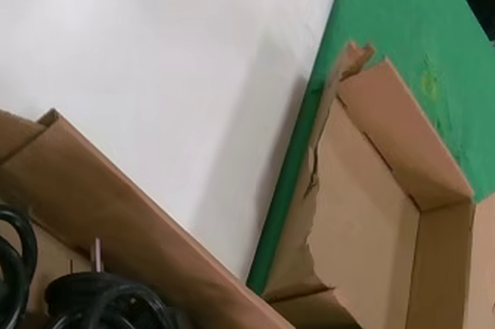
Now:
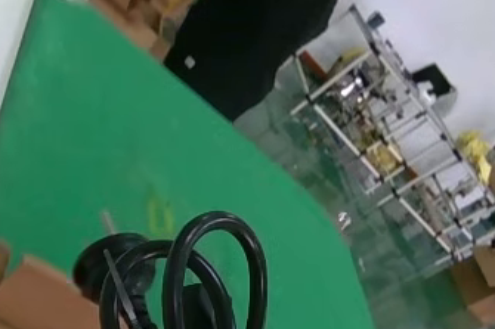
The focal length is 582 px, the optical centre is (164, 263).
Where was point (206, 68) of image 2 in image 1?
out of view
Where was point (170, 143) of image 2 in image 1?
[443, 34]
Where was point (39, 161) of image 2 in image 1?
[365, 12]
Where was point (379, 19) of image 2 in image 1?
out of view
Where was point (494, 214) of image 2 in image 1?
out of view
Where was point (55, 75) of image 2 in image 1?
out of view
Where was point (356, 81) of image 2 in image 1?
out of view
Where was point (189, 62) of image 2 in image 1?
out of view
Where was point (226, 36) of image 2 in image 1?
out of view
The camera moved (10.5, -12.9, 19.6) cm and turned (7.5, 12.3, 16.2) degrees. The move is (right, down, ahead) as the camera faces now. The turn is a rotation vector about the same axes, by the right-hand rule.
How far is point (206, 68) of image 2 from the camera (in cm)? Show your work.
Same point in image 1: out of view, so can't triangulate
Estimated depth ≈ 212.1 cm
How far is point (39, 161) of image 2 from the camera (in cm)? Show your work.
Same point in image 1: (365, 12)
Lens distortion: small
Corrected for the turn = (365, 12) rotated by (-7.5, -12.3, -16.2) degrees = (168, 80)
Parallax in x = 168 − 39 = 129 px
Pixels from centre = 168 − 164 = 4 px
Depth = (focal length × move right − pixels from centre × move ahead) ÷ parallax = (582 × 10.5 − 4 × 19.6) ÷ 129 = (6111 − 78.4) ÷ 129 = 6032.6 ÷ 129 = 46.8 cm
